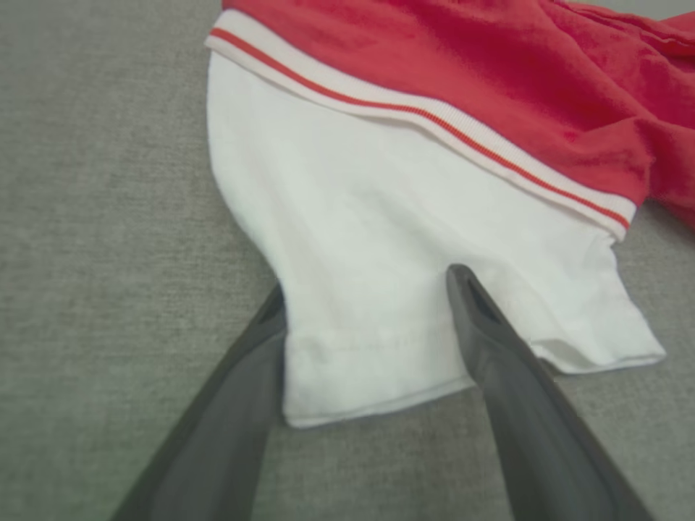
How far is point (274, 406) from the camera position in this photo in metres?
0.08

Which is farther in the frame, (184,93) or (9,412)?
(184,93)

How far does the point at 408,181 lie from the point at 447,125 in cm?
3.1

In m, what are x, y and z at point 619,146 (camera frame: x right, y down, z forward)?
(0.102, -0.043, 0.120)

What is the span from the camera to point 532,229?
0.376 feet

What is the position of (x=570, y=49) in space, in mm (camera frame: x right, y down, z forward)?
(90, -86, 131)

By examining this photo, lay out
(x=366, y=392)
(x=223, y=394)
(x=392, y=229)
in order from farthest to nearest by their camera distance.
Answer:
(x=392, y=229) → (x=366, y=392) → (x=223, y=394)

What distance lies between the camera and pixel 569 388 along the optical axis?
3.81 inches

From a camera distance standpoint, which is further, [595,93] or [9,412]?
[595,93]

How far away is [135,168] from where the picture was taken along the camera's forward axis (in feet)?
0.36

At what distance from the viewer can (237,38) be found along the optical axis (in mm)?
134

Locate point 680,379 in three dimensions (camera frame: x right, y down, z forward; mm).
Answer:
(106, 39, 100)

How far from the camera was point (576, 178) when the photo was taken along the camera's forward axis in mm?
123

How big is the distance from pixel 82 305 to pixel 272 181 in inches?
2.27

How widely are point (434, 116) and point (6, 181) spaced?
5.25 inches

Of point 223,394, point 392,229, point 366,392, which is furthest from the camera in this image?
point 392,229

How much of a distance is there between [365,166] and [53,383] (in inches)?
3.87

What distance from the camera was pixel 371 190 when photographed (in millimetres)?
114

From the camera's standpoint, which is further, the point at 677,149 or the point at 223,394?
the point at 677,149

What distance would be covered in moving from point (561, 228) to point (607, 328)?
0.04m

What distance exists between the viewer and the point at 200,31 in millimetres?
149

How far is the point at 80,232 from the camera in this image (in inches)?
3.95

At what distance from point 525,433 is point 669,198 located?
12.5 cm
